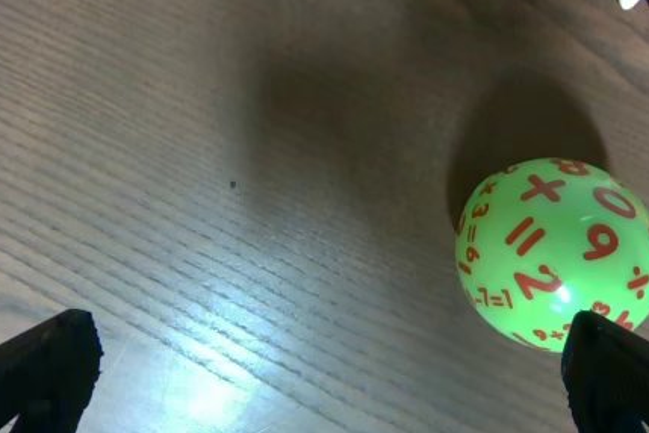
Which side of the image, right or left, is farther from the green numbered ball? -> Left.
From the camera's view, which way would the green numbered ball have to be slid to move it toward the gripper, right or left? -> Left.
